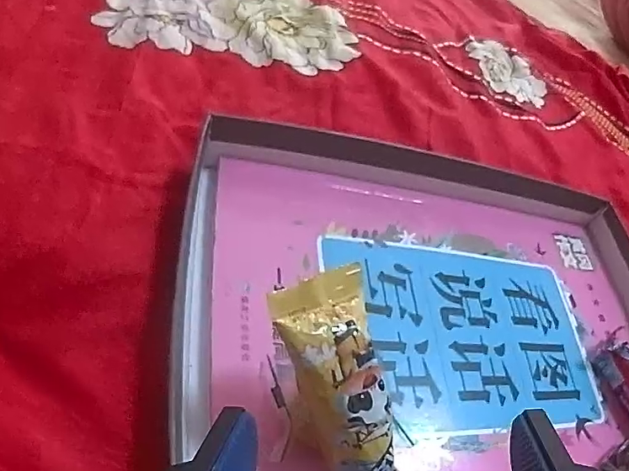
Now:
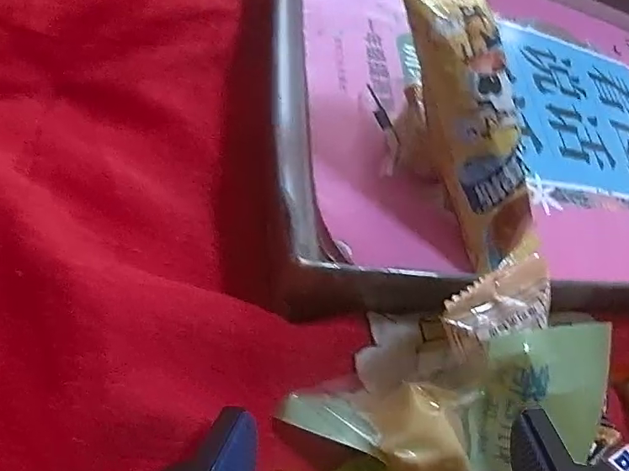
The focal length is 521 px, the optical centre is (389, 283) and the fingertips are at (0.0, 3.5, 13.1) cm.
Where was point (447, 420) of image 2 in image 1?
out of view
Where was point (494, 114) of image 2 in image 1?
[364, 428]
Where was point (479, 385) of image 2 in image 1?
out of view
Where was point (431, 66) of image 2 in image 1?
[306, 387]
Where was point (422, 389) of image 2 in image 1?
out of view
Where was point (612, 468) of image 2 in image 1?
out of view
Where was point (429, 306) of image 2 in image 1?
out of view
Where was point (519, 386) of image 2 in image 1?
out of view
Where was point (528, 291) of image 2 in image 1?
out of view
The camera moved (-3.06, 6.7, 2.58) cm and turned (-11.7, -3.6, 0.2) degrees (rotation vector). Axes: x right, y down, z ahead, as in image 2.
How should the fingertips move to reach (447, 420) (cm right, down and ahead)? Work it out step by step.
Match in image 1: out of view, so can't triangulate
Estimated depth ≈ 13.6 cm
Right of the camera ≈ 1.6 cm
Down from the camera ≈ 3.7 cm
From the fingertips = (right, down, depth) − fingertips = (1.6, 3.7, 13.6) − (0.0, 3.5, 13.1) = (1.6, 0.2, 0.5) cm
Between the fingers? yes
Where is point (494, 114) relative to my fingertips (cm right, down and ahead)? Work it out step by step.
Match in image 1: (364, 428)
Lens distortion: small
Without the rotation = (364, 428) rotated by (11.7, 3.6, -0.2) degrees = (397, 318)
Disparity in y = 318 − 114 = 204 px
Pixels from centre = 318 − 283 = 35 px
Depth = (focal length × move down − pixels from centre × move ahead) ÷ disparity = (521 × 6.7 − 35 × 2.58) ÷ 204 = (3490.7 − 90.3) ÷ 204 = 3400.4 ÷ 204 = 16.7 cm
Right of the camera ≈ 3.6 cm
Down from the camera ≈ -5.7 cm
From the fingertips = (right, down, depth) − fingertips = (3.6, -5.7, 16.7) − (0.0, 3.5, 13.1) = (3.6, -9.2, 3.6) cm
Between the fingers? no
